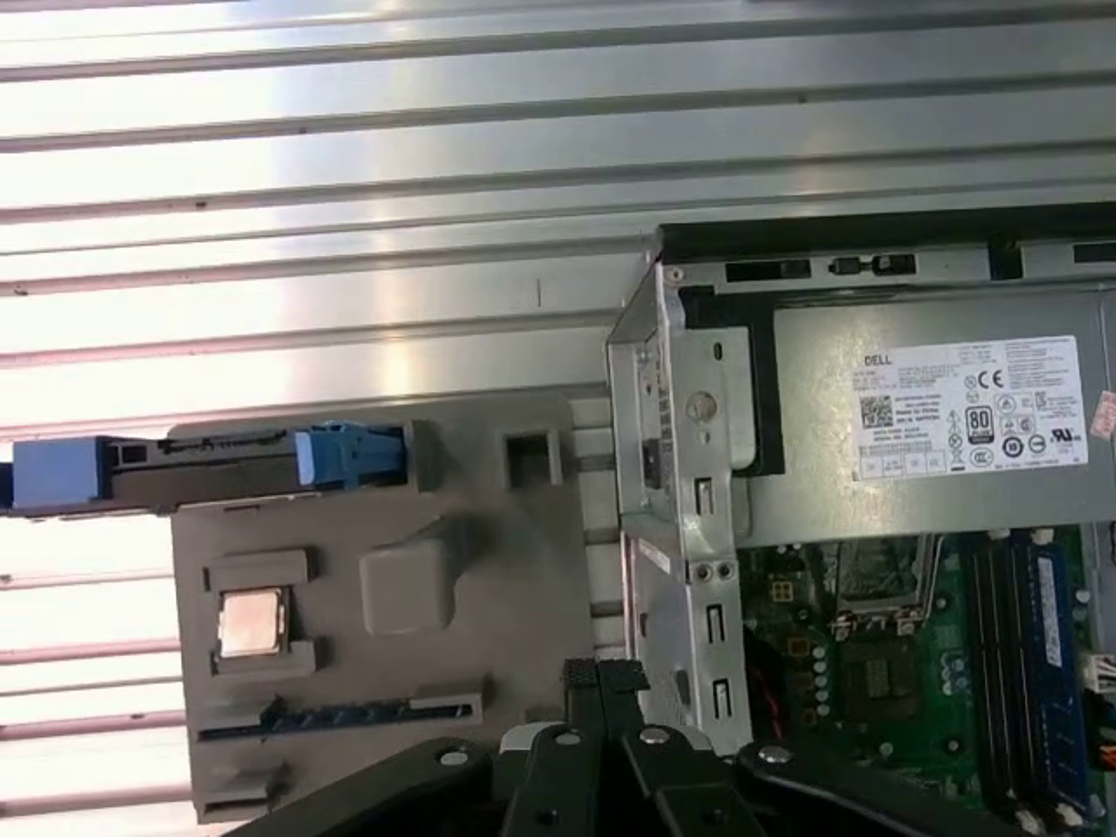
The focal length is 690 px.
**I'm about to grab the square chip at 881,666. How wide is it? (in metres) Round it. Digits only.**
0.04

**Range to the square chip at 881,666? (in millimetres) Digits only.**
359

